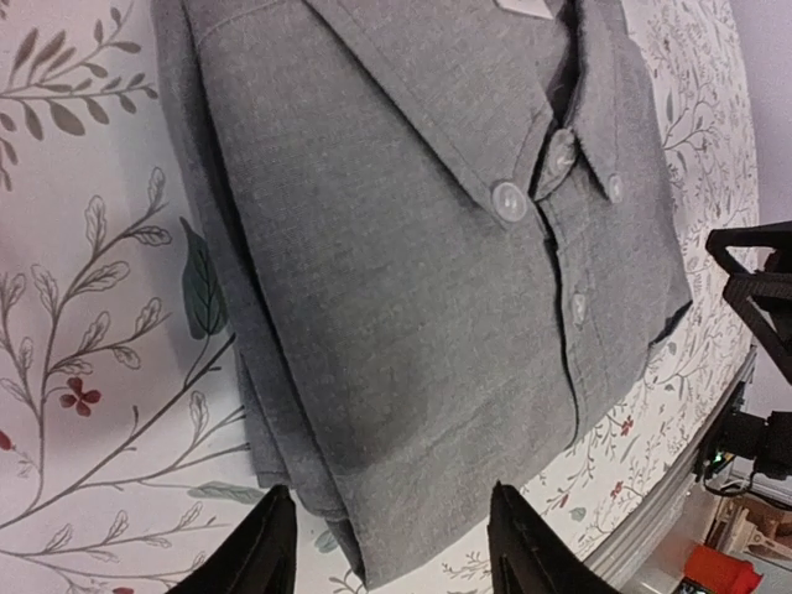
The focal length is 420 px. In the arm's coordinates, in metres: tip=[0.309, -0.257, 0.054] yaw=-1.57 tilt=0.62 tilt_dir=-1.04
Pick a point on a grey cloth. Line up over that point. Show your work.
Grey cloth: pixel (441, 324)
Going straight down, the gripper lands at: (361, 474)
Offset right in the picture ≈ 0.026 m
Offset up in the picture ≈ 0.039 m
Picture right, in the arm's axes = (cos(yaw), sin(yaw)) = (cos(-1.57), sin(-1.57)) = (0.001, -1.000)
Picture up, in the arm's axes = (-sin(yaw), cos(yaw)) = (1.000, 0.001)
Move = offset right × picture right + offset up × picture up = 0.026 × (0.001, -1.000) + 0.039 × (1.000, 0.001) = (0.039, -0.026) m
Goal = tip + move = (0.309, -0.257) + (0.039, -0.026) = (0.348, -0.283) m
Length of the move = √(0.039² + (-0.026)²) = 0.047 m
Lined up already (within 0.02 m)? 0.047 ≥ 0.02, so no
